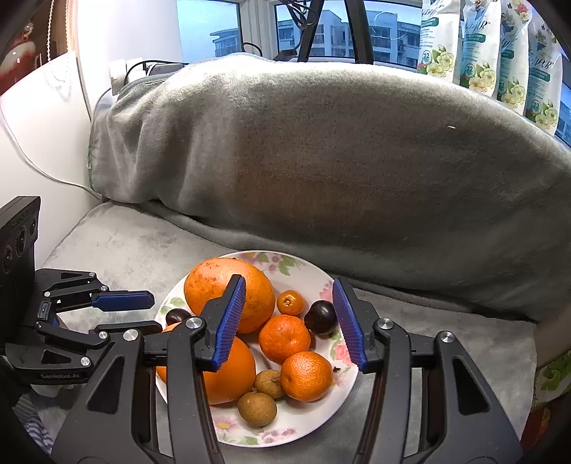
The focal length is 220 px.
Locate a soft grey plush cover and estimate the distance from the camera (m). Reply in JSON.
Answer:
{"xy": [118, 246], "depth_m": 0.277}

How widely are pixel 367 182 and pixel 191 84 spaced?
0.181 m

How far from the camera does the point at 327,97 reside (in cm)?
12.1

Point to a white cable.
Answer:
(57, 180)

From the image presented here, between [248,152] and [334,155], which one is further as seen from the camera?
[248,152]

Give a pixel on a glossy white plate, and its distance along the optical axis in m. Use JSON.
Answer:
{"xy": [314, 275], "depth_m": 0.196}

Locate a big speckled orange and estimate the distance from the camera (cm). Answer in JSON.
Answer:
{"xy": [257, 285], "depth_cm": 15.3}

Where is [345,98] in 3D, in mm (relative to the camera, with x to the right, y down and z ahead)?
(36, -79, 117)

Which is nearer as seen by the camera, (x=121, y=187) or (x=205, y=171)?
(x=205, y=171)

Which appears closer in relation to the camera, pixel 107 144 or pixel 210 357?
pixel 210 357

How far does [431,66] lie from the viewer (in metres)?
0.184

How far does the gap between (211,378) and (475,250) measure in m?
0.217

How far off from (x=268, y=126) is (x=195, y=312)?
0.146m

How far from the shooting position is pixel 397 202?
0.479 ft

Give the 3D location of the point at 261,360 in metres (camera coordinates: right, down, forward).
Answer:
(-0.022, 0.114, 0.161)

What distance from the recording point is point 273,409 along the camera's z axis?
4.21 inches

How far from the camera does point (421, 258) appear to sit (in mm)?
167

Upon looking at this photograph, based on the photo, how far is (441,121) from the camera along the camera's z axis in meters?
0.097

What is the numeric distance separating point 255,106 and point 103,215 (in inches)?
16.67

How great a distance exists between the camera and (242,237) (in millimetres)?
268

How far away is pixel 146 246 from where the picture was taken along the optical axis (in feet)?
0.900

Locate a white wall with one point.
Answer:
(39, 118)
